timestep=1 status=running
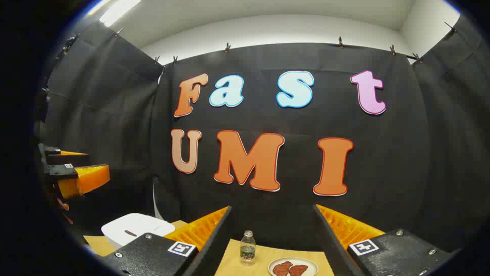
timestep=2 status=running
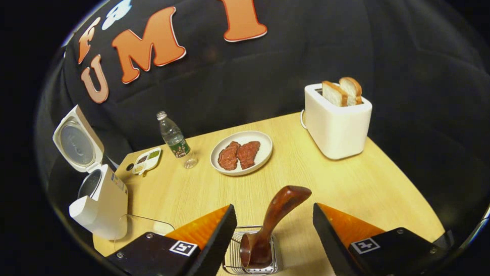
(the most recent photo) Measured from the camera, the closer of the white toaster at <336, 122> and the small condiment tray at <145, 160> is the white toaster.
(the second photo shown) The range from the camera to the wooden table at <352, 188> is 28.1 cm.
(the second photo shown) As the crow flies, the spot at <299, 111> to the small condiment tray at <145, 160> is 74.5 cm.
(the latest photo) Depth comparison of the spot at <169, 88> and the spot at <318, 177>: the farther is the spot at <169, 88>.
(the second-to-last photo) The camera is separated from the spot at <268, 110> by 78.7 cm.
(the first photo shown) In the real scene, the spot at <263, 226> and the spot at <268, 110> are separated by 67.5 cm, point to point.
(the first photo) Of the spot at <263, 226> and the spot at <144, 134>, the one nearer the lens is the spot at <263, 226>.
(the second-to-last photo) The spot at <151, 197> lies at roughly 99.6 cm from the camera.
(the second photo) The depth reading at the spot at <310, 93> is 40.6 cm.
